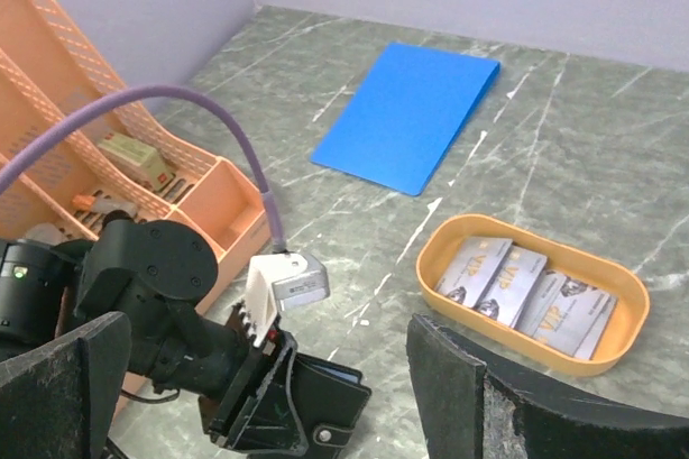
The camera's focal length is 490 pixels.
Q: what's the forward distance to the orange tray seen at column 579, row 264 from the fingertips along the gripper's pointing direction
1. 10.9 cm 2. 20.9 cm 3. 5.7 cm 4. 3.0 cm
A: 2
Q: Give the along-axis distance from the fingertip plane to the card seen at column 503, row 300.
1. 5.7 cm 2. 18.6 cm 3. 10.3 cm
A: 2
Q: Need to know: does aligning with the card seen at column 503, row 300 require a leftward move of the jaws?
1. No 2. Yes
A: 1
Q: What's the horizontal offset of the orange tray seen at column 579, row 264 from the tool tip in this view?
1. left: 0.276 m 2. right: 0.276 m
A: 2
